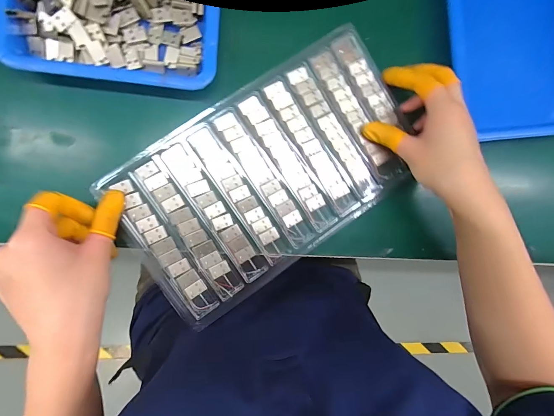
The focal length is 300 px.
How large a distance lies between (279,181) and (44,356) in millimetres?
226

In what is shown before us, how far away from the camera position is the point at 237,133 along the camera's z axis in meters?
0.284

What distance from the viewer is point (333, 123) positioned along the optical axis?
0.978 ft

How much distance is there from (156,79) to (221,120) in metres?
0.067

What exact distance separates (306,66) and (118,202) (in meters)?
0.216

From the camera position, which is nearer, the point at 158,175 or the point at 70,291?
the point at 70,291

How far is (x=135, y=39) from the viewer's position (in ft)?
0.859

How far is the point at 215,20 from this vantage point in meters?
0.260

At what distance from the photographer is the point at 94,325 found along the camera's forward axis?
0.225m

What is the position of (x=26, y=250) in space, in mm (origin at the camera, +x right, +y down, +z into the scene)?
(-168, 28, 200)

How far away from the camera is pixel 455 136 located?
0.245 metres

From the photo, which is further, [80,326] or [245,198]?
[245,198]

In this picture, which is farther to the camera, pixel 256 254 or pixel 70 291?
pixel 256 254

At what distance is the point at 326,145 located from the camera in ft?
0.975

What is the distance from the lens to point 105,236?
24.6cm

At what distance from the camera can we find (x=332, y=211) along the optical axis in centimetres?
30.0

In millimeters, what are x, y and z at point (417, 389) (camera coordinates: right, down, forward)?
(86, 111, 183)

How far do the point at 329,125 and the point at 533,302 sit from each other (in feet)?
0.775

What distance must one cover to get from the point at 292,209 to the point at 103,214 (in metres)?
0.166

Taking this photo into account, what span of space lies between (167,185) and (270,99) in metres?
0.127

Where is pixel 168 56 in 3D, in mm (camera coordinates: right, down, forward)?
(-99, -137, 271)
